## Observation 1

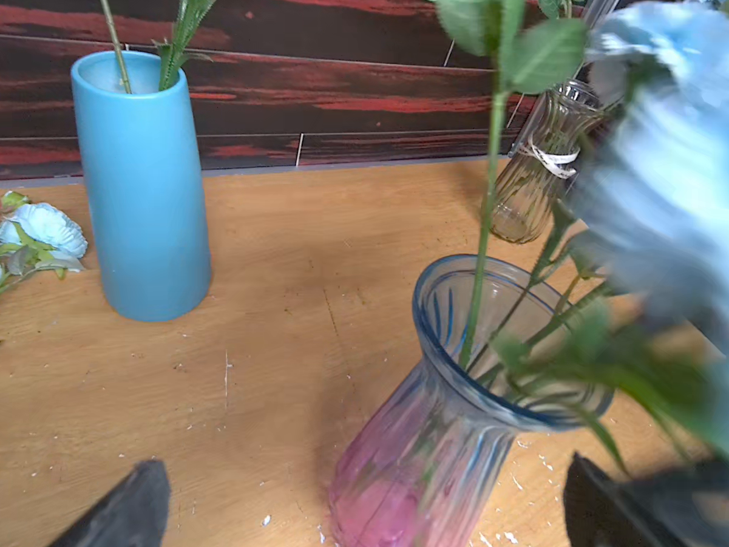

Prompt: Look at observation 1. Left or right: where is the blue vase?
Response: Left

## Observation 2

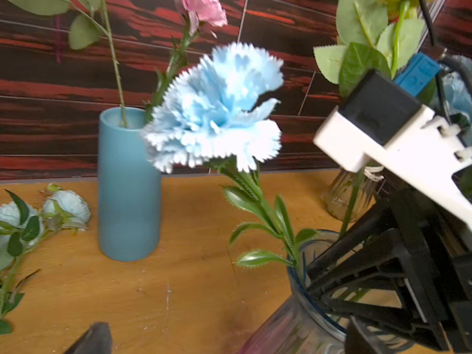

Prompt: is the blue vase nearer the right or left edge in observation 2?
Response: Left

